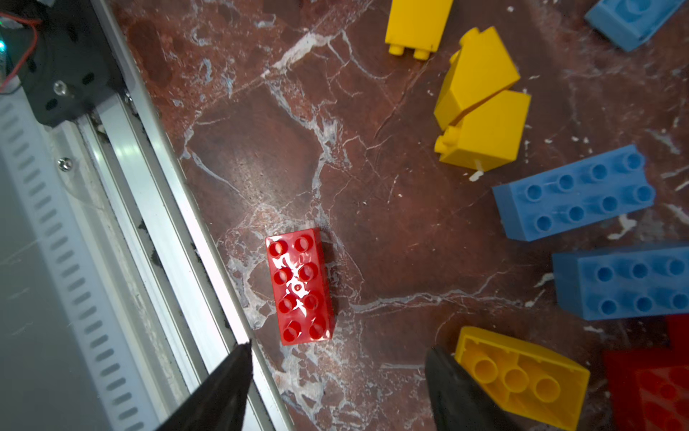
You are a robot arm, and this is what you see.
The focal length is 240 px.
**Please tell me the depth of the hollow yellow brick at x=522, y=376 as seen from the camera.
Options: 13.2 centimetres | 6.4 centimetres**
13.2 centimetres

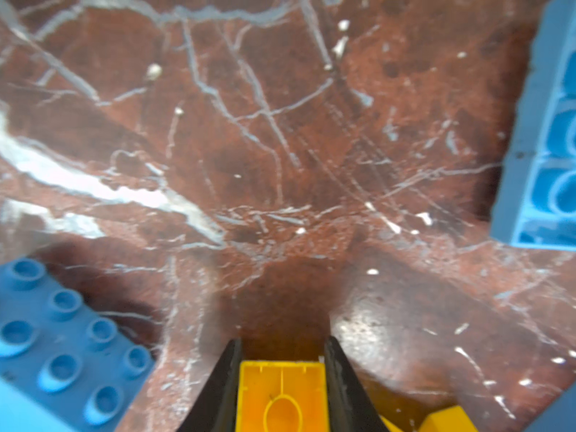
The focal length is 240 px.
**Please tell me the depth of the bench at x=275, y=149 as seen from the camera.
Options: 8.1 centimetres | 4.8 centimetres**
8.1 centimetres

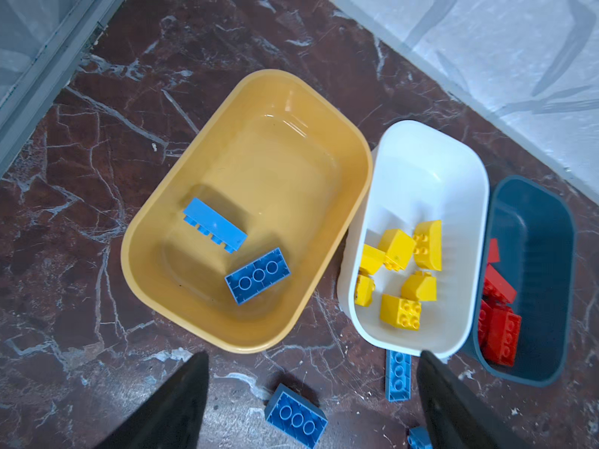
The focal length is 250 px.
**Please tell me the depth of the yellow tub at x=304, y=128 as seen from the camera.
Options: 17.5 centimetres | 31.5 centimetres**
31.5 centimetres

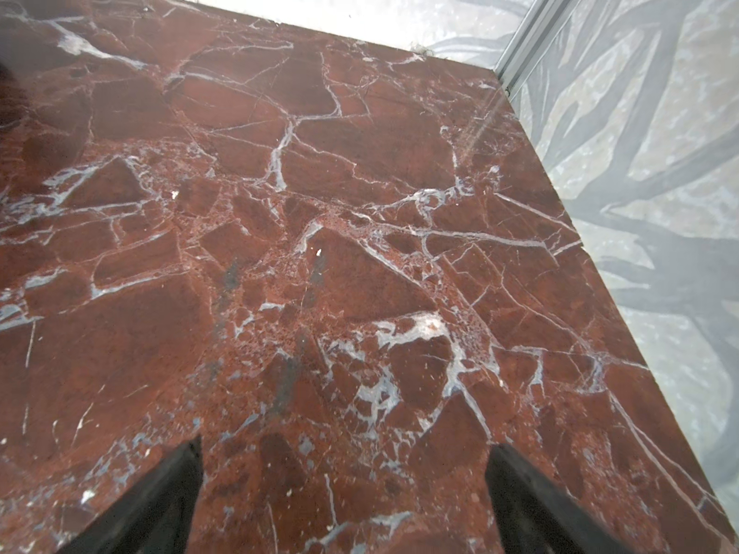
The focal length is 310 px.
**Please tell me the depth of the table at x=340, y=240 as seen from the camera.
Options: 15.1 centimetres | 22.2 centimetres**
22.2 centimetres

